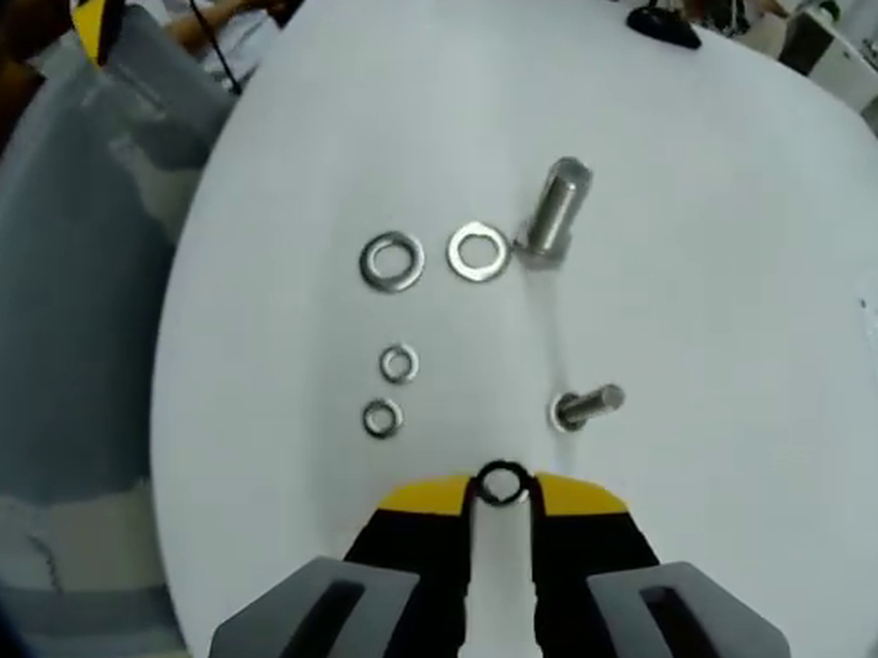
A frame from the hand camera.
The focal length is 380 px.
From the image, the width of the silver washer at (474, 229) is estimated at 33 mm.
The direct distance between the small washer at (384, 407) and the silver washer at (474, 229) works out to 109 mm.
